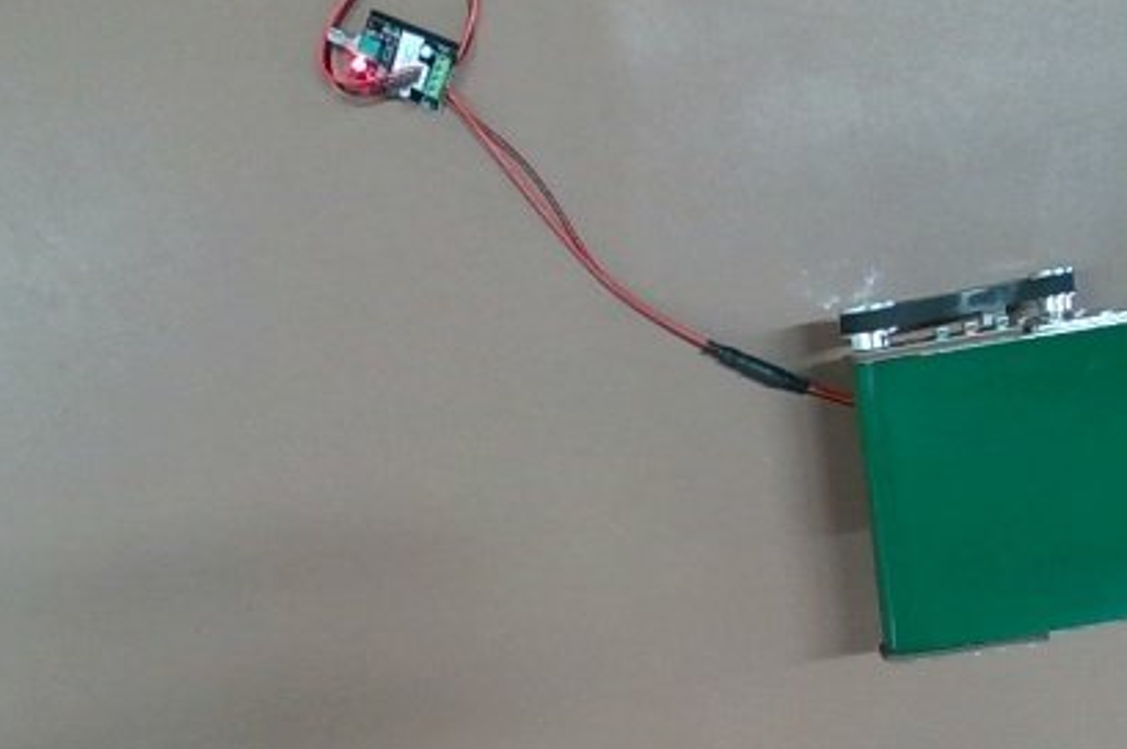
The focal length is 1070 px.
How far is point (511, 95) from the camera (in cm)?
55.4
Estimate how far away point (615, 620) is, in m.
0.612
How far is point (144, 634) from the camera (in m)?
0.622
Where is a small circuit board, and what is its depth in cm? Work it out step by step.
Pixel: (417, 59)
Edge pixels: (355, 41), (447, 77)
Apparent size = sqrt((447 - 355)^2 + (77 - 41)^2) = 99 px
Actual size: about 5.1 cm
Distance from the camera = focal length * actual size / apparent size = 1070 * 5.1 / 99 = 55.1 cm
